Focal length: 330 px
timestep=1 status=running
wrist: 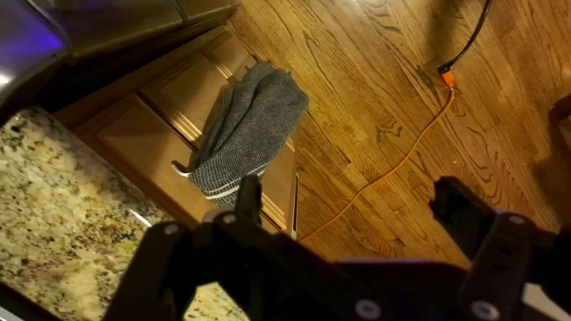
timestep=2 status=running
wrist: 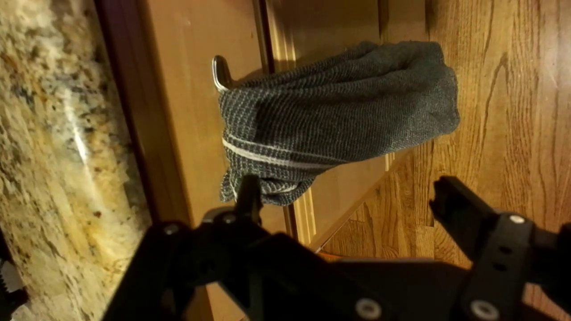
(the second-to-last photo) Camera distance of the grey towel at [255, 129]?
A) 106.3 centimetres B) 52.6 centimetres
B
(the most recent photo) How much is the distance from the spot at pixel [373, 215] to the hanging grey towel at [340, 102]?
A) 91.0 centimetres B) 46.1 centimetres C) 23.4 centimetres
A
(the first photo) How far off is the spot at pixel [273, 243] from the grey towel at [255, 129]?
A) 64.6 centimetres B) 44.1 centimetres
B
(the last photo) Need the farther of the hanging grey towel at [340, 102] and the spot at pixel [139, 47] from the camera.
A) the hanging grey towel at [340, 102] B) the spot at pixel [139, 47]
A
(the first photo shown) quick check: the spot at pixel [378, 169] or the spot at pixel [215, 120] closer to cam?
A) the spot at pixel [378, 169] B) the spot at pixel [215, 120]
B
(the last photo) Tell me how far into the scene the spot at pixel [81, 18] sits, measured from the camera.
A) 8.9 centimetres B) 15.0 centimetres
B
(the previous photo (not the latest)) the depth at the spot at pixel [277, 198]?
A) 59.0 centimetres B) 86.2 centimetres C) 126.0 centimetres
A
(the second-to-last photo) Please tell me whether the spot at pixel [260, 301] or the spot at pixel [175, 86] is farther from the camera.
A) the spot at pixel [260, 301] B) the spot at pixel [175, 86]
B
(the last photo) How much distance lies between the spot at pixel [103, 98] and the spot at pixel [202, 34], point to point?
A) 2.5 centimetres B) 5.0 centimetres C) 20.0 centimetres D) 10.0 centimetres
D
